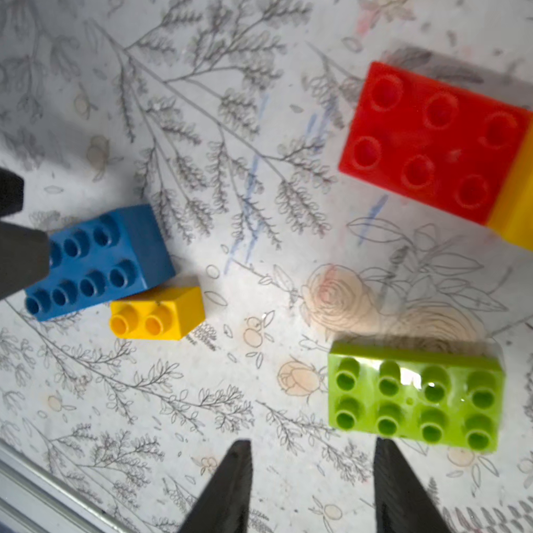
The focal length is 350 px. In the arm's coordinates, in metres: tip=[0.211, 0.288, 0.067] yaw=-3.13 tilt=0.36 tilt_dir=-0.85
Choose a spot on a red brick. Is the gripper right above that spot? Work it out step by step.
Red brick: pixel (428, 145)
Spot straight below the gripper: (340, 377)
Gap right in the image: about 0.027 m
Gap up in the image: about 0.079 m
Image right, in the arm's axes = (cos(yaw), sin(yaw)) = (cos(-3.13), sin(-3.13)) = (-1.000, -0.012)
Image up, in the arm's axes = (-sin(yaw), cos(yaw)) = (0.012, -1.000)
Move = gap right * image right + gap up * image up = 0.027 * (-1.000, -0.012) + 0.079 * (0.012, -1.000) = (-0.026, -0.079) m
Goal = tip + move = (0.211, 0.288) + (-0.026, -0.079) = (0.185, 0.209) m
Length of the move = sqrt((-0.026)^2 + (-0.079)^2) = 0.083 m
Lined up (within 0.02 m)? 0.083 >= 0.02, so no
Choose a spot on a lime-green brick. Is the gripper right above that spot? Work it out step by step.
Lime-green brick: pixel (415, 395)
Spot straight below the gripper: (340, 377)
Gap right in the image: about 0.028 m
Gap up in the image: about -0.005 m
Image right, in the arm's axes = (cos(yaw), sin(yaw)) = (cos(-3.13), sin(-3.13)) = (-1.000, -0.012)
Image up, in the arm's axes = (-sin(yaw), cos(yaw)) = (0.012, -1.000)
Move = gap right * image right + gap up * image up = 0.028 * (-1.000, -0.012) + (-0.005) * (0.012, -1.000) = (-0.028, 0.005) m
Goal = tip + move = (0.211, 0.288) + (-0.028, 0.005) = (0.183, 0.293) m
Length of the move = sqrt((-0.028)^2 + 0.005^2) = 0.028 m
Lined up (within 0.02 m)? 0.028 >= 0.02, so no
